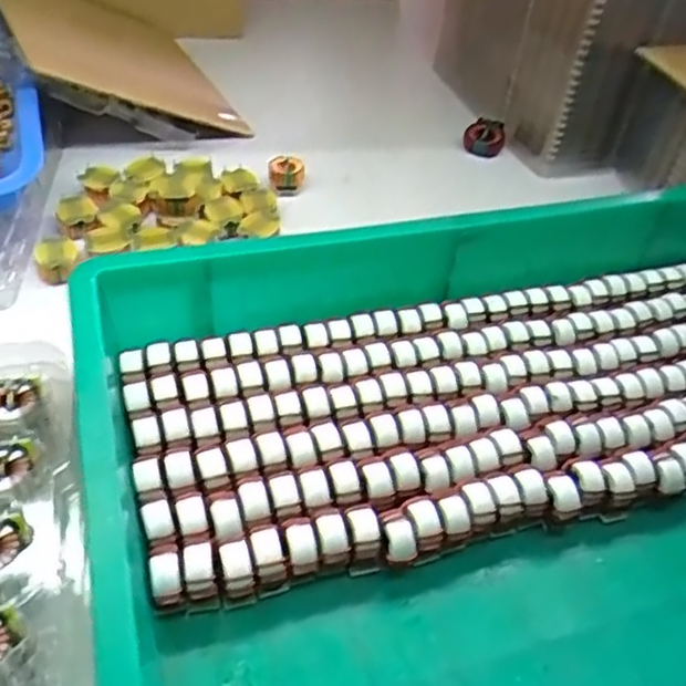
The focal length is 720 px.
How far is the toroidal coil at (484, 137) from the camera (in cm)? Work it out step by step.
Endpoints: (462, 137), (505, 137)
Actual span ≈ 3.8 cm
Span in the image = 505 − 462 = 43 px
Distance = focal length × actual span ÷ span in the image = 720 × 3.8 ÷ 43 = 63.6 cm
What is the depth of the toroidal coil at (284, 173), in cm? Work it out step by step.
Endpoints: (286, 155), (286, 195)
Actual span ≈ 3.2 cm
Span in the image = 195 − 155 = 40 px
Distance = focal length × actual span ÷ span in the image = 720 × 3.2 ÷ 40 = 57.6 cm
